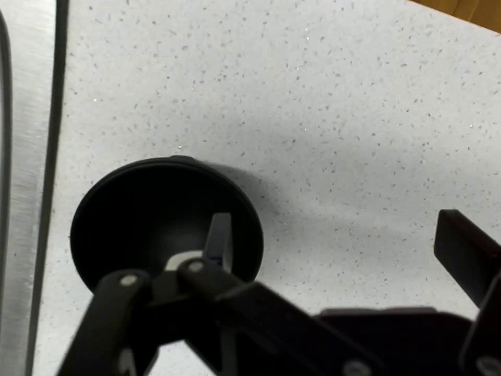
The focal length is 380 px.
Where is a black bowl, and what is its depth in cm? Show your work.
Pixel: (146, 210)
Endpoints: (71, 226), (257, 216)
Size in pixels = sqrt((257 - 71)^2 + (226 - 216)^2) = 186 px
Physical size ≈ 11.0 cm
Distance = focal length * physical size / size in pixels = 380 * 11.0 / 186 = 22.5 cm
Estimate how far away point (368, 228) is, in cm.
32.4
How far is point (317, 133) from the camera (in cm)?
29.0
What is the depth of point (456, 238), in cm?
14.5
